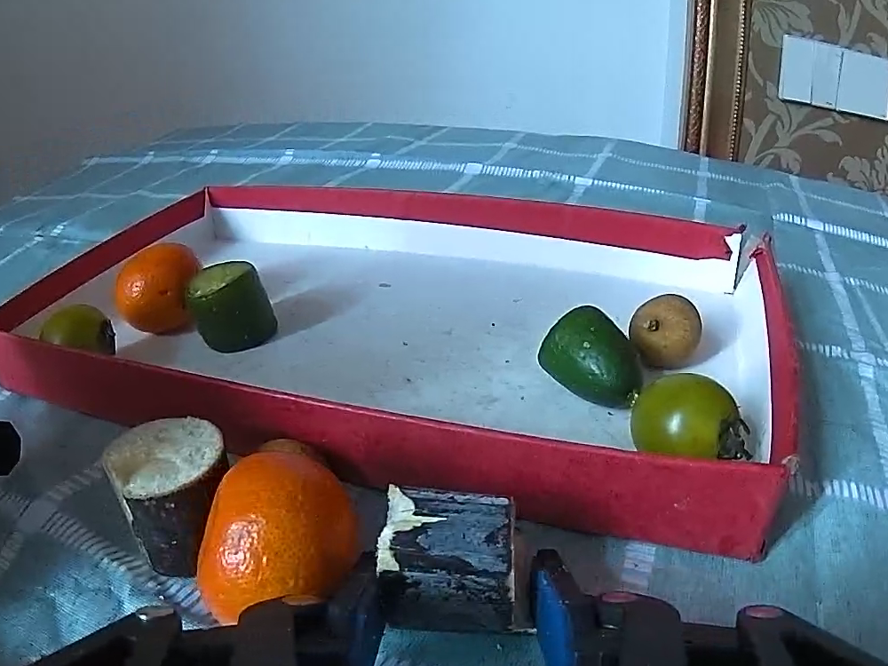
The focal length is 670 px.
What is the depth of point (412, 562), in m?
0.125
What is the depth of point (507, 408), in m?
0.237
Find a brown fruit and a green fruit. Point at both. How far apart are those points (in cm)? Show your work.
Brown fruit: pixel (664, 329), depth ≈ 24.4 cm
Green fruit: pixel (585, 350), depth ≈ 22.6 cm
Gap across the image ≈ 3.6 cm
Depth gap = 24.4 - 22.6 = 1.8 cm
Total distance = √(gap across the image² + depth gap²) = √(3.6² + 1.8²) = 4.0 cm
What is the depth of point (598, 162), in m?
0.534
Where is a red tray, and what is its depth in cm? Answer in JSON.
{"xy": [462, 281], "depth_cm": 32.2}
